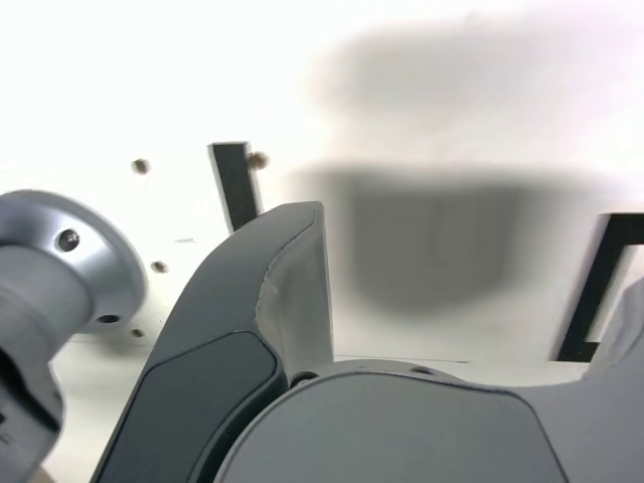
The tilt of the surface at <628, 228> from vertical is 89 deg.
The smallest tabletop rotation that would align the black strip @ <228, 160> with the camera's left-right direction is 85 deg.
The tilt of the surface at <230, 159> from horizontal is 0 deg.
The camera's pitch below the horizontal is 56 deg.
